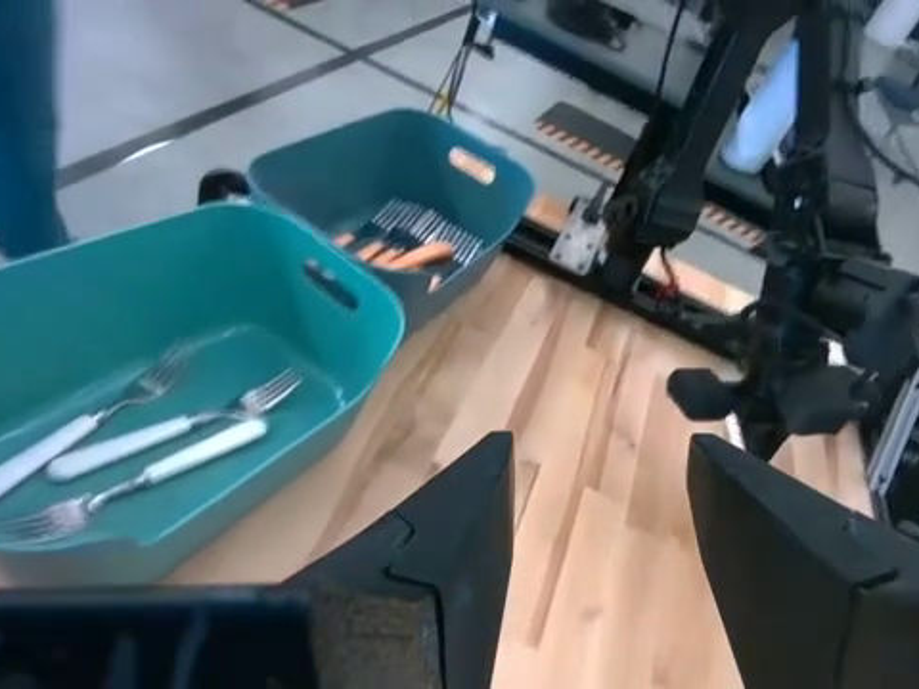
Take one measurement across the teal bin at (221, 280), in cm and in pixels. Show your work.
True span ≈ 21.3 cm
Opposite edges: (114, 233), (205, 542)
Apparent span = √((205 − 114)² + (542 − 233)²) = 322 px
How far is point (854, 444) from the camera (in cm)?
75.3
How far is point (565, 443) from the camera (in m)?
0.588
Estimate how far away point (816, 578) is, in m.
0.065
